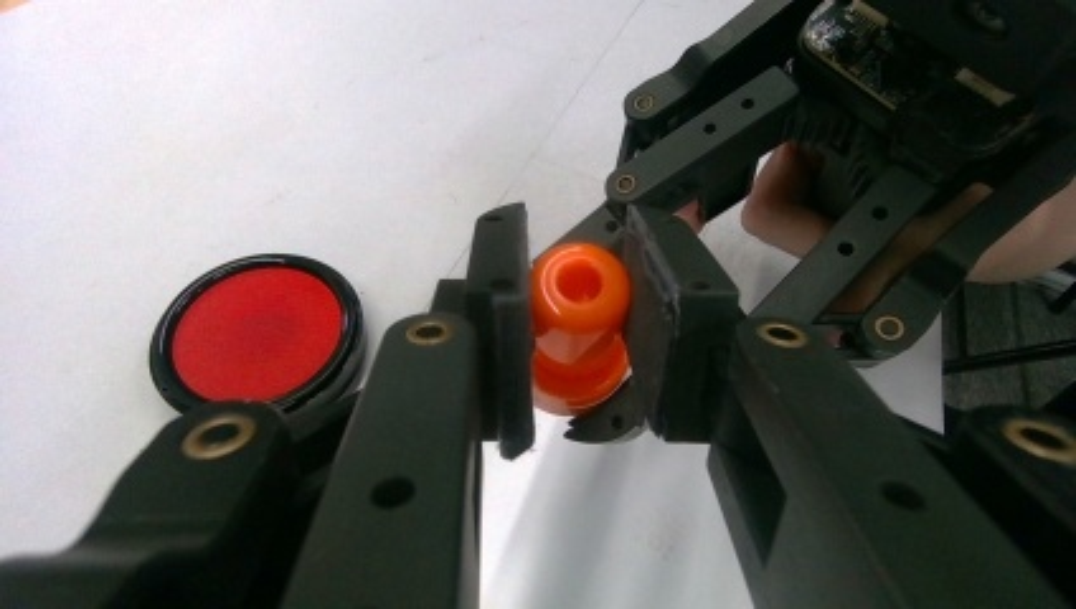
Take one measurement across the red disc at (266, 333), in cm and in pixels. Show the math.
True size ≈ 5.4 cm
Edge pixels: (176, 333), (341, 333)
Size in the image = 341 − 176 = 165 px
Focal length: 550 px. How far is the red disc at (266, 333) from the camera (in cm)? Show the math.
Depth = focal length × true size ÷ size in the image = 550 × 5.4 ÷ 165 = 18.0 cm
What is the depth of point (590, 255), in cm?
10.3
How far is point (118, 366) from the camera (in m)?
0.19
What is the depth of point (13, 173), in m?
0.23
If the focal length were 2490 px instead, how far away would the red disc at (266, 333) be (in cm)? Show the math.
Depth = focal length × true size ÷ size in the image = 2490 × 5.4 ÷ 165 = 81.5 cm
